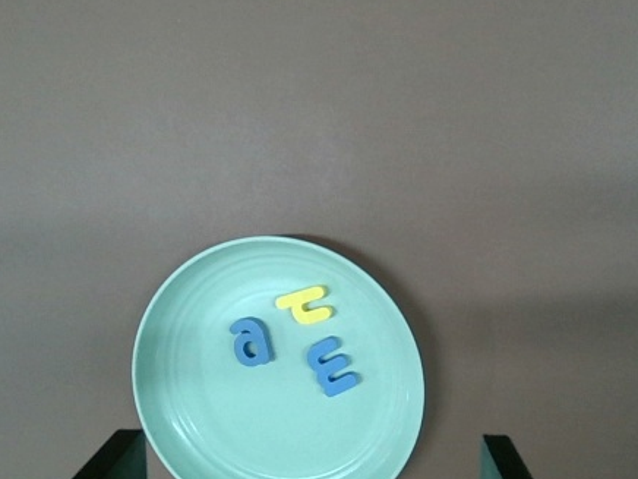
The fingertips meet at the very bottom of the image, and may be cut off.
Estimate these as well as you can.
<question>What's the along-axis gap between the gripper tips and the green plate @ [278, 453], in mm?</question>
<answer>~228 millimetres</answer>
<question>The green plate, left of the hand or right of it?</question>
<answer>left</answer>
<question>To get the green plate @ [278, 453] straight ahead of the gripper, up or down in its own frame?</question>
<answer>down</answer>
